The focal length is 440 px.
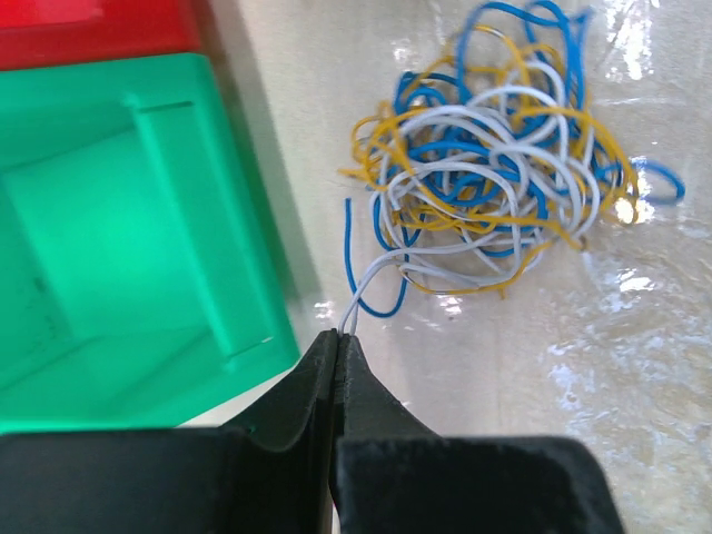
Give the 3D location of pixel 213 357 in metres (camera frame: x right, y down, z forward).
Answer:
(-0.061, 0.035, 0.176)

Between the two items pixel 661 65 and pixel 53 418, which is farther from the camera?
pixel 53 418

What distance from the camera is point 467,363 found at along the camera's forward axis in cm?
18.3

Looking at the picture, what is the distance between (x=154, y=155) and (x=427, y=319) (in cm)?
12.0

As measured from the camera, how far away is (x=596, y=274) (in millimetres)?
155

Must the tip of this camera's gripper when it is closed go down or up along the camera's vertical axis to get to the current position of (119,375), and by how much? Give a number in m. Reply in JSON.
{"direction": "down", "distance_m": 0.021}

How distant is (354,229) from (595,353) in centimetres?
10.5

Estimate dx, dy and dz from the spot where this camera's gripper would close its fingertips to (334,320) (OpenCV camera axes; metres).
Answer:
(-0.005, -0.002, 0.049)

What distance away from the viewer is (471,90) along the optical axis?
146 mm

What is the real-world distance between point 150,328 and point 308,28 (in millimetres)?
170

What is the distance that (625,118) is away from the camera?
0.136 meters

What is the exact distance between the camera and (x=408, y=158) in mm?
141

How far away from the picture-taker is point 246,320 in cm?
16.3

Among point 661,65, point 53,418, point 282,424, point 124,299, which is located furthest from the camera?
point 124,299

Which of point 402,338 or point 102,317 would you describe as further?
point 102,317

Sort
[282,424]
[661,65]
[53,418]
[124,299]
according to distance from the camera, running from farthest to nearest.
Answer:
[124,299] → [53,418] → [661,65] → [282,424]

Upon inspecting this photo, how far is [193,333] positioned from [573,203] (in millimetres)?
177

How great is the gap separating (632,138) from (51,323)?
0.297 metres

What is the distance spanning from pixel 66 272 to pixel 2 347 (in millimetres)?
48

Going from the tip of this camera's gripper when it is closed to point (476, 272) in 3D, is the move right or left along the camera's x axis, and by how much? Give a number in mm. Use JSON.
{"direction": "right", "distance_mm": 52}

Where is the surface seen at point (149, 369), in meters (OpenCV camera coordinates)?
(-0.091, 0.042, 0.183)

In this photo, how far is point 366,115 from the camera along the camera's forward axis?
0.530 ft

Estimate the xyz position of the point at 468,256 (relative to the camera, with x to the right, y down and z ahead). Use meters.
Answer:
(0.040, -0.005, 0.165)

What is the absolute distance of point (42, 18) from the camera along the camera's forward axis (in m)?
0.123

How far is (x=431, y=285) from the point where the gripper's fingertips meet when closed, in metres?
0.049

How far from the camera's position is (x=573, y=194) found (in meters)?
0.130

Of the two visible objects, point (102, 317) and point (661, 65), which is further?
point (102, 317)
